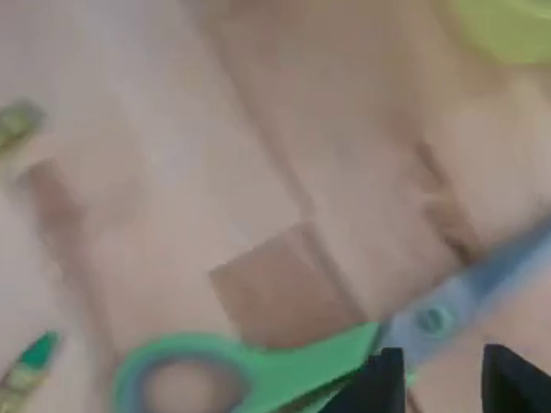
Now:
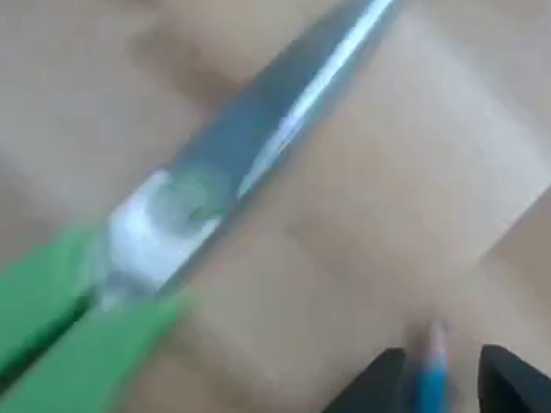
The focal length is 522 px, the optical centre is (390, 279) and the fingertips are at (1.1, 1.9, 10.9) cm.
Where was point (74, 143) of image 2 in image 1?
[380, 266]
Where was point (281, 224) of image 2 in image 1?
[491, 336]
